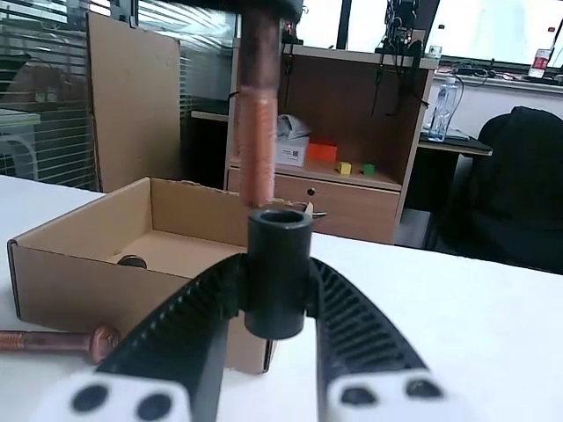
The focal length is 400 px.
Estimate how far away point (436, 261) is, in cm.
39.0
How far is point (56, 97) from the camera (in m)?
0.998
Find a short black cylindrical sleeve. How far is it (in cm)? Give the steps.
Location: (279, 264)
Edges: (273, 339), (283, 205)
Span in the image = √((283 − 273)² + (339 − 205)²) = 134 px
True span ≈ 4.2 cm
Distance = focal length × true span / span in the image = 400 × 4.2 / 134 = 12.5 cm
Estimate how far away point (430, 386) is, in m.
0.077
